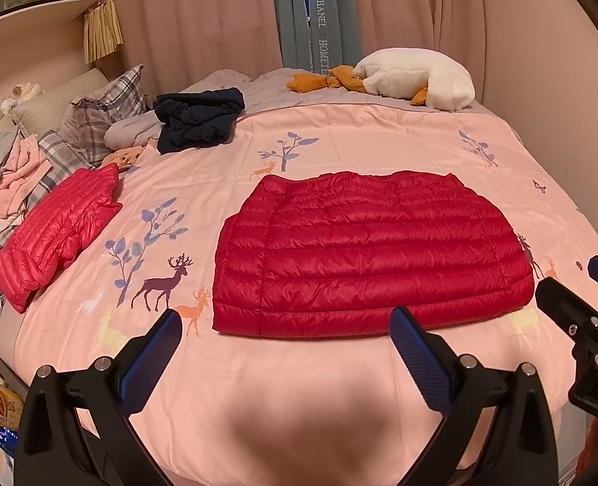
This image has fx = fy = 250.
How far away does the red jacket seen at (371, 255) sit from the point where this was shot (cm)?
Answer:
25.7 cm.
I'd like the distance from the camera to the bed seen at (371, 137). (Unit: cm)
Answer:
65.0 cm.
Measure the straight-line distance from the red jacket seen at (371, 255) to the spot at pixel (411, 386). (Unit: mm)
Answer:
151 mm.
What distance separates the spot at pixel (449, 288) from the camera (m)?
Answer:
0.234 m.
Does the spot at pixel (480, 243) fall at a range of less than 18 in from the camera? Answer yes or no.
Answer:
Yes.
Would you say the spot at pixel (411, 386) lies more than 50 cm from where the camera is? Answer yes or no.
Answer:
No.
